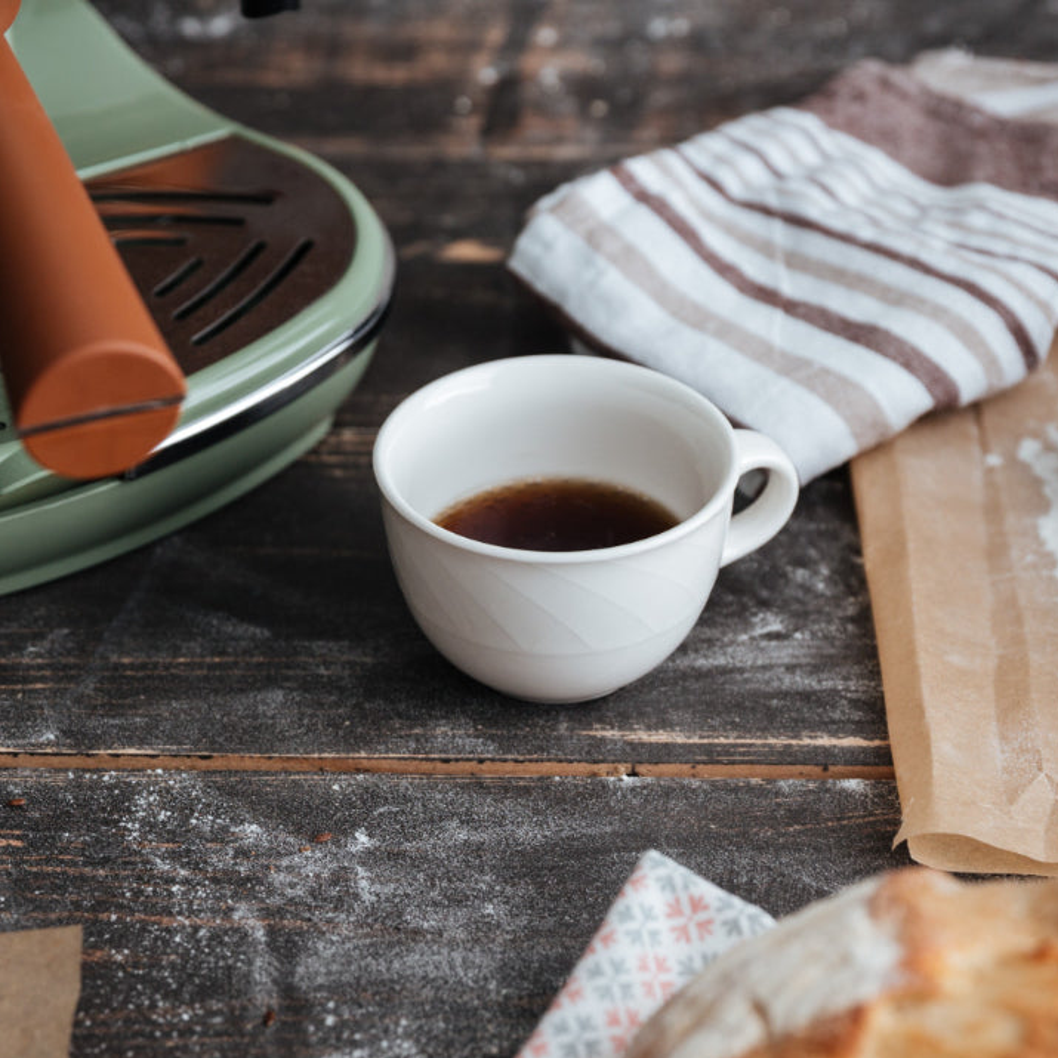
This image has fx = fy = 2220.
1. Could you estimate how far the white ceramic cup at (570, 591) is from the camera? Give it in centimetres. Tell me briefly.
Along the camera's viewing axis, the white ceramic cup at (570, 591) is 52.6 cm out.
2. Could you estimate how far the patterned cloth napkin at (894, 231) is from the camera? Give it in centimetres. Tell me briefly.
Along the camera's viewing axis, the patterned cloth napkin at (894, 231) is 69.0 cm out.
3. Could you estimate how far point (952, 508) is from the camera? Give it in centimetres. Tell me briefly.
Along the camera's viewing axis, point (952, 508) is 62.3 cm out.
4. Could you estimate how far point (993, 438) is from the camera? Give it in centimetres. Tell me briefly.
Along the camera's viewing axis, point (993, 438) is 64.8 cm out.
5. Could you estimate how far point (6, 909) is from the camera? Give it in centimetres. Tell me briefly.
Along the camera's viewing axis, point (6, 909) is 52.0 cm out.
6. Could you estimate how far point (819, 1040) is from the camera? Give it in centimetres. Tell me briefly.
Along the camera's viewing axis, point (819, 1040) is 40.7 cm out.
